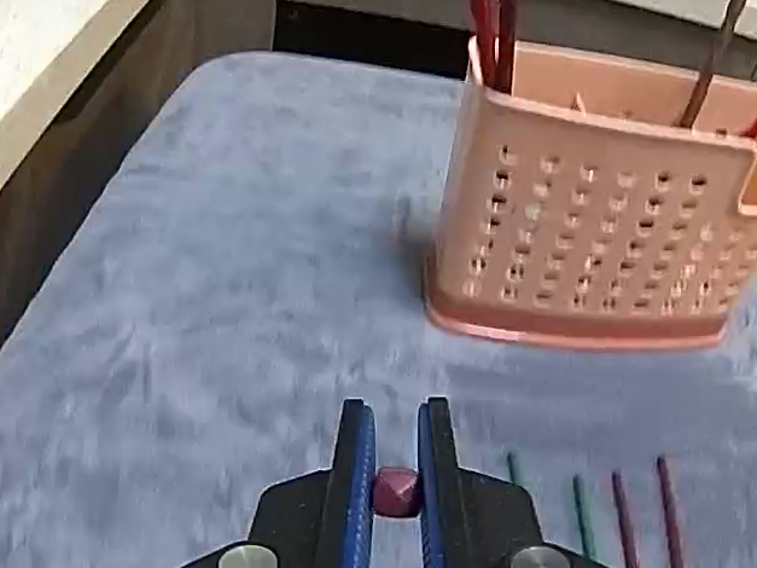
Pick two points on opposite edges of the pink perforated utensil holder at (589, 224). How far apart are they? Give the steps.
Actual size ≈ 15.8 cm
Edge pixels: (591, 349), (643, 63)
Apparent size = √((643 − 591)² + (349 − 63)²) = 291 px
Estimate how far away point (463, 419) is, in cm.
35.4
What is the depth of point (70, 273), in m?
0.386
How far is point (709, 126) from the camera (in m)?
0.381
